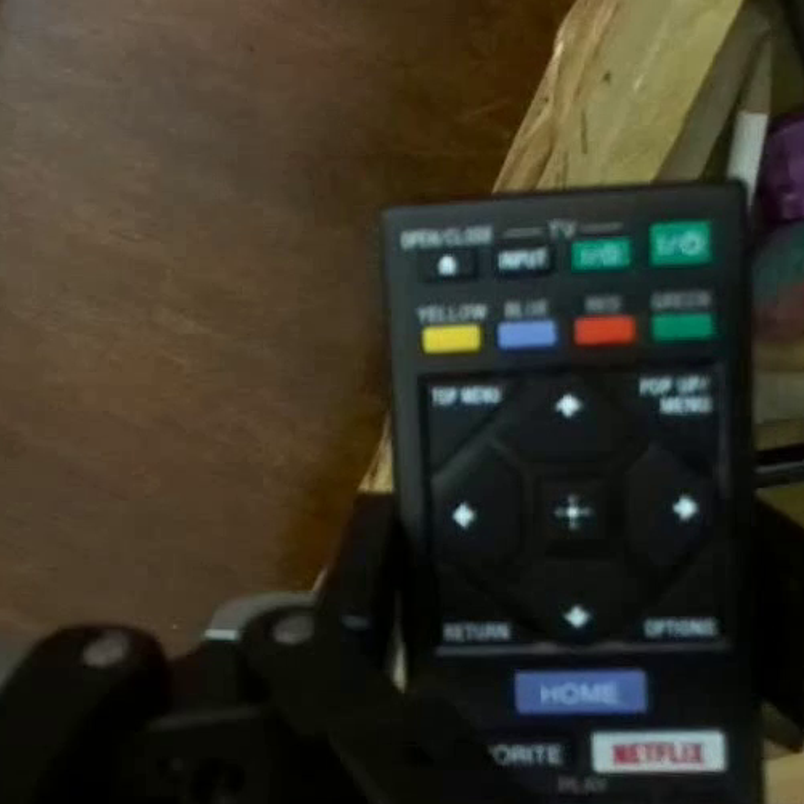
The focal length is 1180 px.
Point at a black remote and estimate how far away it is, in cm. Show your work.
Position in the image: (572, 416)
Edges: (401, 516), (751, 499)
Apparent size = √((751 − 401)² + (516 − 499)²) = 350 px
Actual size ≈ 4.5 cm
Distance from the camera = focal length × actual size / apparent size = 1180 × 4.5 / 350 = 15.2 cm
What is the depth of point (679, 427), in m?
0.151
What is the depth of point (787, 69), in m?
0.309
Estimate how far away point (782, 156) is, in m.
0.307
